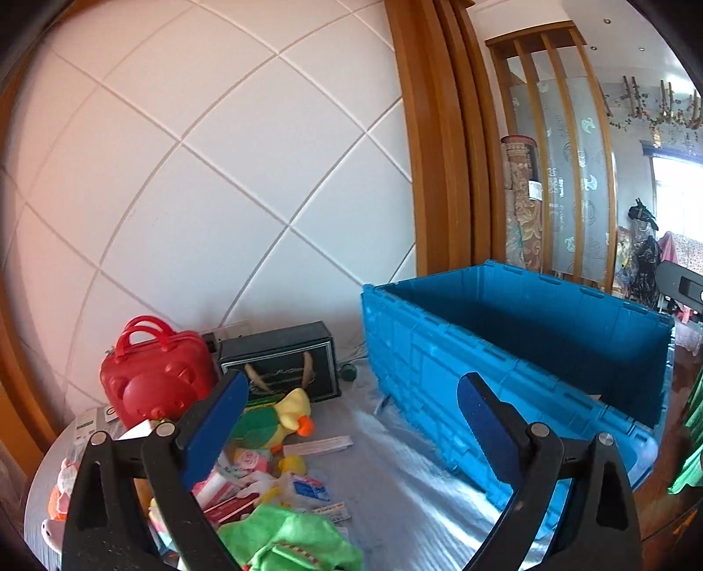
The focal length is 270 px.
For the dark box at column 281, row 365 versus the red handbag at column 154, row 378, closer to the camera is the red handbag.
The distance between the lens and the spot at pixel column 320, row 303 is 87.0 centimetres.
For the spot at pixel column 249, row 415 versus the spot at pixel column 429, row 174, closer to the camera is the spot at pixel column 249, row 415.
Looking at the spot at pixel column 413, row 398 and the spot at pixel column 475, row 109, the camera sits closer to the spot at pixel column 413, row 398.
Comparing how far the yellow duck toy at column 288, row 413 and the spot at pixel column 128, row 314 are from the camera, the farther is the spot at pixel column 128, row 314.
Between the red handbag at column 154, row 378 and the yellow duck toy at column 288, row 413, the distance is 30.2 centimetres.
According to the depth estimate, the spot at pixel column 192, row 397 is 49.0 centimetres from the camera.
